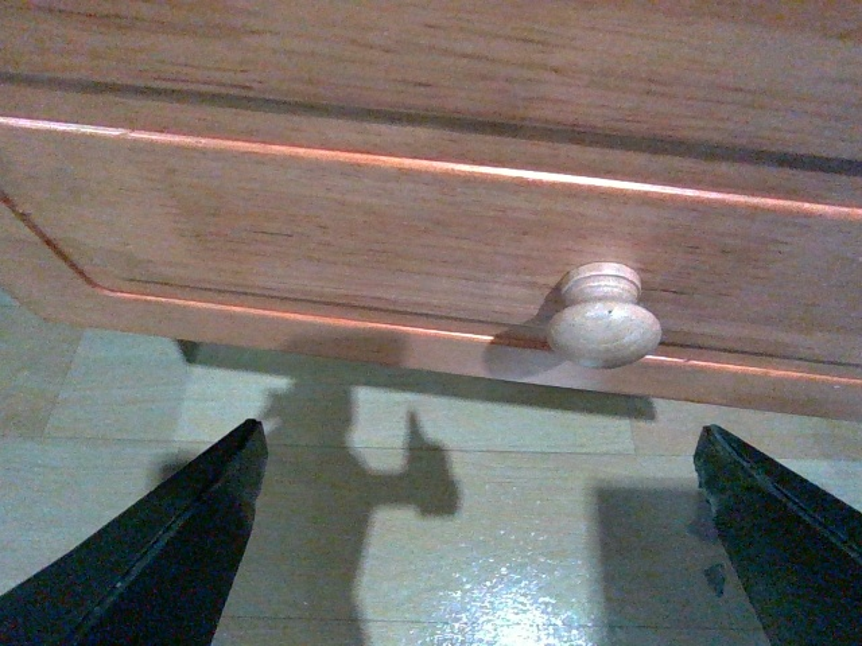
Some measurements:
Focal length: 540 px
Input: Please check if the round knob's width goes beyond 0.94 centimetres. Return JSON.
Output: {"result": true}
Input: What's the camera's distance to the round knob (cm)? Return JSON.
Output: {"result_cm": 11.8}
